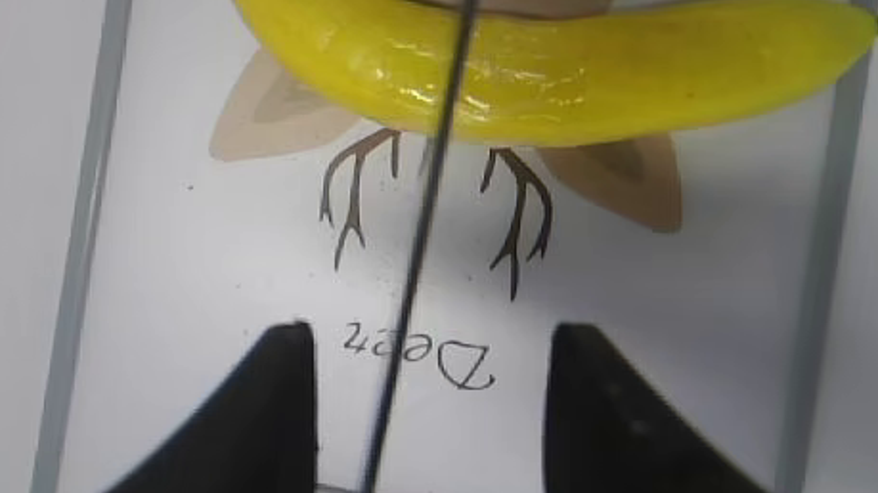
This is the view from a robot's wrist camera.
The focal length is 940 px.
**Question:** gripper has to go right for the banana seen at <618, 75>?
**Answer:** Yes

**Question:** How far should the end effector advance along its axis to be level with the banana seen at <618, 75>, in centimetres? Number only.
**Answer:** 12.8

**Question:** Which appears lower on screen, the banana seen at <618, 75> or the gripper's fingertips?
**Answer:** The gripper's fingertips

